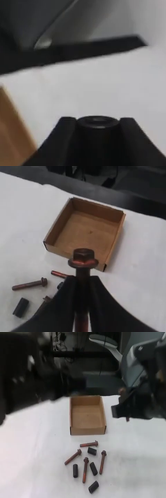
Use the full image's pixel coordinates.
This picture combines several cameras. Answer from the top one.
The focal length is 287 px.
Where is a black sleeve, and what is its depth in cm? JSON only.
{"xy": [96, 138], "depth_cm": 10.4}
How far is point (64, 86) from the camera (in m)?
0.591
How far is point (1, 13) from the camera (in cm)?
105.3
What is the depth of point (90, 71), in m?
0.660
